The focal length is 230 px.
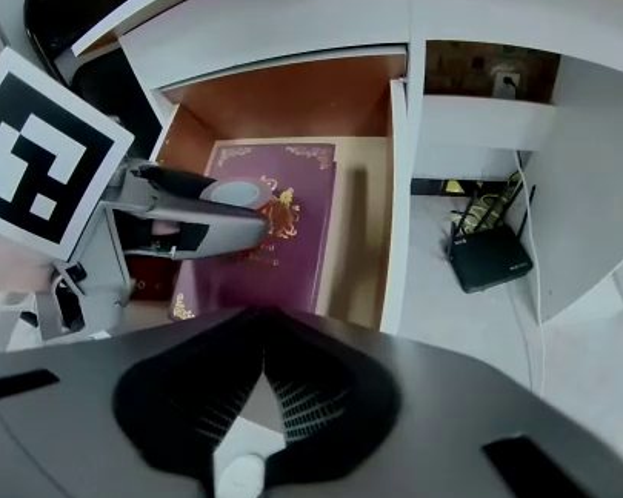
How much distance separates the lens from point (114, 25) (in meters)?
0.09

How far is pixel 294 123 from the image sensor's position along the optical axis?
0.903ft

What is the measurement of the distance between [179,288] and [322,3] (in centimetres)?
30.9

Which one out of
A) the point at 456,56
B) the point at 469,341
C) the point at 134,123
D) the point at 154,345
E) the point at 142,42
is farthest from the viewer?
the point at 469,341

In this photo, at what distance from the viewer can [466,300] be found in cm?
71.7

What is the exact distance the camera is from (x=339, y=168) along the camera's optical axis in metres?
0.29

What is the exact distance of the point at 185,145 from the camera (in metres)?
0.27

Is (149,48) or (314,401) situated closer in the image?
(314,401)

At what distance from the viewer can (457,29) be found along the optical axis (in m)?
0.12

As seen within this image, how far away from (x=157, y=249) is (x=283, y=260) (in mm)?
122

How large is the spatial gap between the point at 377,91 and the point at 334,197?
0.13m

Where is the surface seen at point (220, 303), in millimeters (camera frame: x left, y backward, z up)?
(89, -227, -58)

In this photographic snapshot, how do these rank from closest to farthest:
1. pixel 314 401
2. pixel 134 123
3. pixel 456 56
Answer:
pixel 314 401, pixel 134 123, pixel 456 56

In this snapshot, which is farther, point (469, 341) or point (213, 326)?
point (469, 341)

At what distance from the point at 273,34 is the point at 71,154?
188 millimetres

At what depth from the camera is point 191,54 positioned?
0.534 ft

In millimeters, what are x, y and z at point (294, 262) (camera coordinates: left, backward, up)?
(15, -221, -12)

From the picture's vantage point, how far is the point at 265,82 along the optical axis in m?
0.20

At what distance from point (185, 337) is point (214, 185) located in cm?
14.7

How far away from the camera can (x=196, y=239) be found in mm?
127

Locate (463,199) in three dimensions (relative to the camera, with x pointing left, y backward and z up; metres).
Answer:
(-0.591, -0.834, 0.166)

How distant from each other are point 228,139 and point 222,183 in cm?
19.3

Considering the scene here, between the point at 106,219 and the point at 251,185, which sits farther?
the point at 251,185
